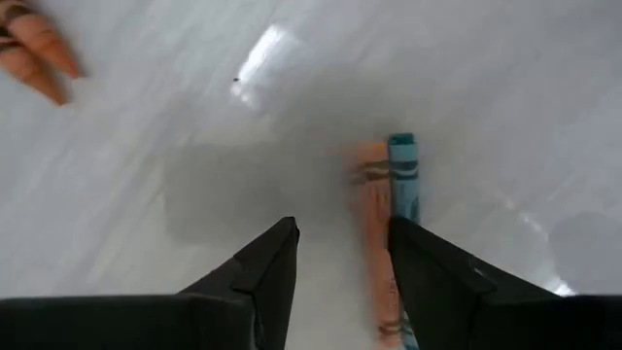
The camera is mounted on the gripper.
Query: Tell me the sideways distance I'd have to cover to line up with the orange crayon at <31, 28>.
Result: Left: 8 cm.
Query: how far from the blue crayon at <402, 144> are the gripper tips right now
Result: 4 cm.
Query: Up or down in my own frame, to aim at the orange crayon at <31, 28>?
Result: Up.
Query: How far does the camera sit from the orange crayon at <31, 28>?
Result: 8 cm.
